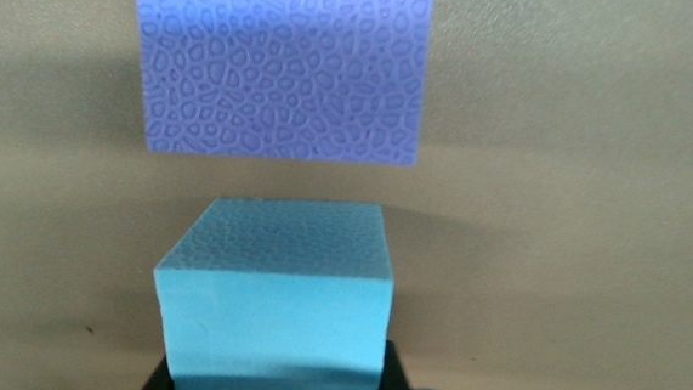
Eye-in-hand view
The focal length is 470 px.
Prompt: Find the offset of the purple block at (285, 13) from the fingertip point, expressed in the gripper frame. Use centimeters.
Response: Go 0.5 cm to the right, 10.3 cm up and 6.3 cm back.

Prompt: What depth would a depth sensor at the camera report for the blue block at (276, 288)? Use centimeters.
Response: Depth: 12.0 cm.

